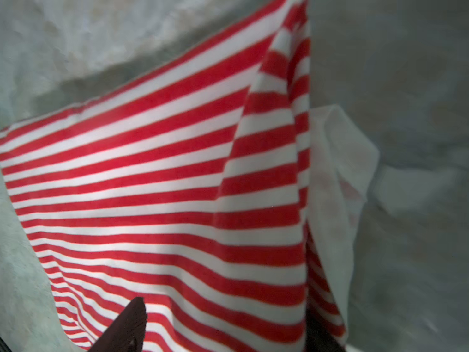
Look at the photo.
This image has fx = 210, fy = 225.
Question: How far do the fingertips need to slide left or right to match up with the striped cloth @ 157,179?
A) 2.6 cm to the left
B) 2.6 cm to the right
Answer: A

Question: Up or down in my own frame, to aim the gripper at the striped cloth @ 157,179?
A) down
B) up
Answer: B

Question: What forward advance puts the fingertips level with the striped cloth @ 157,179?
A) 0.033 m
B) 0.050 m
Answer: A

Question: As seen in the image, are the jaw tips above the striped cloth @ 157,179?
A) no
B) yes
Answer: A

